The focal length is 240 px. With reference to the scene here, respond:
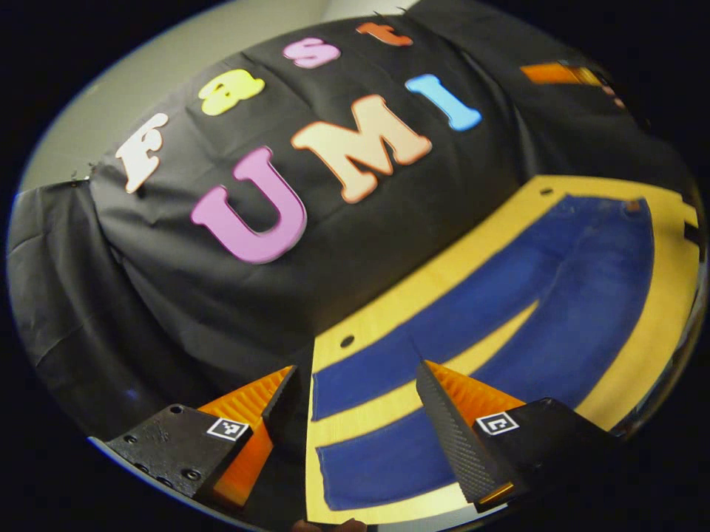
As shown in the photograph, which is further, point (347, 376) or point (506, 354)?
point (347, 376)

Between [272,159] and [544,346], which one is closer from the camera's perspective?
[544,346]

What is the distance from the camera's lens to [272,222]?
2.120 feet

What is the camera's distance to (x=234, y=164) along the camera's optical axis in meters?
0.573

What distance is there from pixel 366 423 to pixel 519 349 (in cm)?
31.5

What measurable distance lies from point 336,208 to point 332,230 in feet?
0.250

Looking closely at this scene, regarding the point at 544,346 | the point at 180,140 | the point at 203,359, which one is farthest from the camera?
the point at 203,359

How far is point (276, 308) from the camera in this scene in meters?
0.754

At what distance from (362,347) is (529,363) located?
44.0cm

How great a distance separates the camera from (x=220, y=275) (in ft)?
2.196

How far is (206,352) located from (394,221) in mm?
925

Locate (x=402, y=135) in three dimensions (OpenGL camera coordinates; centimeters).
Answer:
(14.4, 45.0, -60.8)

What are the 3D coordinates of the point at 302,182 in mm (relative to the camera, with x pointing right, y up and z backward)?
(-151, 271, -629)

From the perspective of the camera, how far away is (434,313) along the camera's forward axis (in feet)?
1.790

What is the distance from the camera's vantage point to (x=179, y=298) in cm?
67.9

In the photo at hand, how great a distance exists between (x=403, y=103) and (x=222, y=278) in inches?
33.57

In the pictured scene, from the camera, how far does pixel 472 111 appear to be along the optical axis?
1.871ft

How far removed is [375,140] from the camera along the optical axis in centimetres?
60.7

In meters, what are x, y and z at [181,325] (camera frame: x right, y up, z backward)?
(-0.688, -0.264, -0.726)

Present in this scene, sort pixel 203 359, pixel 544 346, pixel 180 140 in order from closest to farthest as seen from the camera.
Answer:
pixel 544 346
pixel 180 140
pixel 203 359

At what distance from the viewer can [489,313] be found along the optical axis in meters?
0.420

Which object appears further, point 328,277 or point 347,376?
point 328,277

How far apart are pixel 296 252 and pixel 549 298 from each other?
2.163 ft
